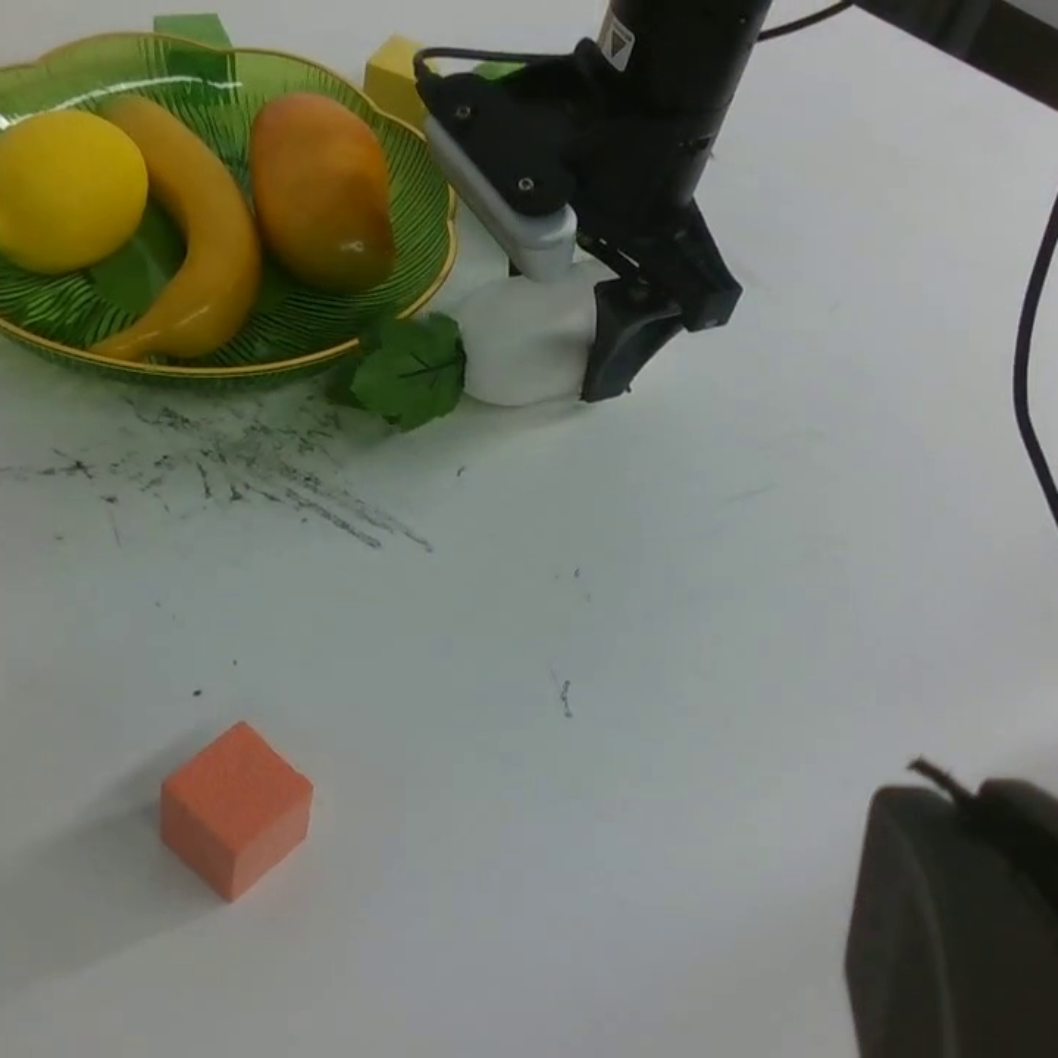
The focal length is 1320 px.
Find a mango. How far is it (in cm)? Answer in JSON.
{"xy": [321, 171], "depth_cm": 57.2}
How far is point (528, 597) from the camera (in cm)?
51.7
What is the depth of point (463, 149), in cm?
47.9
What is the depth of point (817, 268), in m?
0.68
